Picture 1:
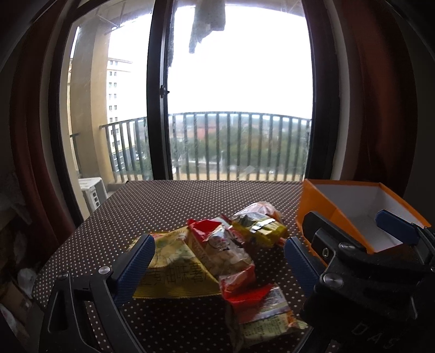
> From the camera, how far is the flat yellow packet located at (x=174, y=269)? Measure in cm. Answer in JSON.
{"result_cm": 16.9}
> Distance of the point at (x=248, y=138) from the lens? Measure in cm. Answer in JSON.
{"result_cm": 77.4}
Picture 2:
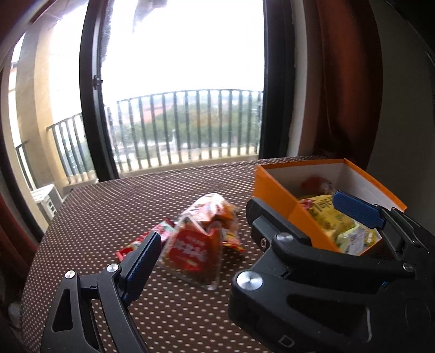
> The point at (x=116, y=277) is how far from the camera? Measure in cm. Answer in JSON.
{"result_cm": 6.1}
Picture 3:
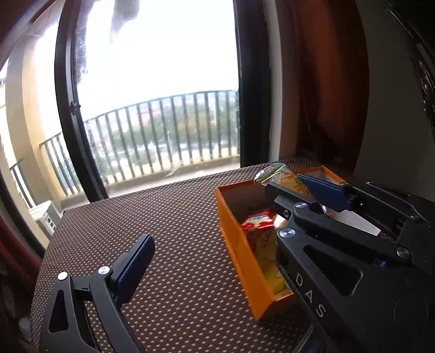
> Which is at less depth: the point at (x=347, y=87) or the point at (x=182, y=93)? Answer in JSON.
{"result": "point at (x=347, y=87)"}
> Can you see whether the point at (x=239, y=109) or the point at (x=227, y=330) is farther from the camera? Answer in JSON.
{"result": "point at (x=239, y=109)"}
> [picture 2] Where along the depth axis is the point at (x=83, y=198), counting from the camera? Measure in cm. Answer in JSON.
{"result_cm": 41.4}
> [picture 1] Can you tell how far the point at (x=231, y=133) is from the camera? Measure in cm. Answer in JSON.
{"result_cm": 76.4}
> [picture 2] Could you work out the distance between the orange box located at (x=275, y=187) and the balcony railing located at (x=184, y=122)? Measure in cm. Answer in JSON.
{"result_cm": 51.7}
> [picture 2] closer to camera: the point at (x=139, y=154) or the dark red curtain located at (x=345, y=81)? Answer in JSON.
{"result": "dark red curtain located at (x=345, y=81)"}
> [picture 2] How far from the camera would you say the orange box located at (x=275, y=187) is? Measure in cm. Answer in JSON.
{"result_cm": 26.0}
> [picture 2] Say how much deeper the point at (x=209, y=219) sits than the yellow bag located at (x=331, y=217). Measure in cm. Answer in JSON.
{"result_cm": 6.2}
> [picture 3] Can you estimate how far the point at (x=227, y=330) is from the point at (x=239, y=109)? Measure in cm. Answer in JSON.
{"result_cm": 71.9}
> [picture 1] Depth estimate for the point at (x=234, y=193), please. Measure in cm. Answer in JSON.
{"result_cm": 56.2}
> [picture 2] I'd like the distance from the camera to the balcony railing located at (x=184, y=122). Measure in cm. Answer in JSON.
{"result_cm": 63.9}
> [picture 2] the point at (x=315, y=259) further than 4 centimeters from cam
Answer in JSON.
{"result": true}
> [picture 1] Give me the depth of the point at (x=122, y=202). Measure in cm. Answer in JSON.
{"result_cm": 49.2}
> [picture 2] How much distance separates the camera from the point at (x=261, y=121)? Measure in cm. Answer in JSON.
{"result_cm": 70.7}
